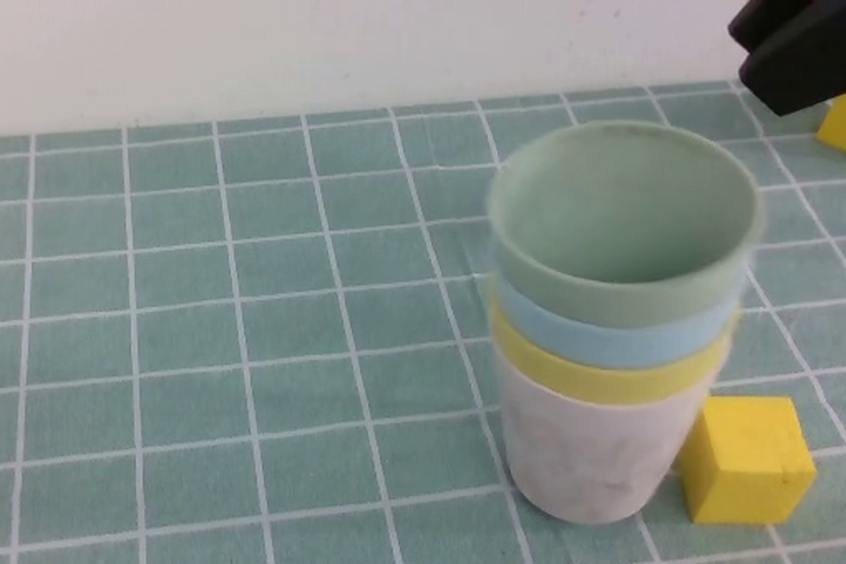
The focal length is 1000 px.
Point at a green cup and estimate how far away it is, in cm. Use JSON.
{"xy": [629, 223], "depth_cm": 33.8}
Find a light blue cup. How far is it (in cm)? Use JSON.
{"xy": [647, 347], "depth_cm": 30.2}
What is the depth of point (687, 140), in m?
0.32
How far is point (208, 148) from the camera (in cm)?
55.9
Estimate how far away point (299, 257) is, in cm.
50.2
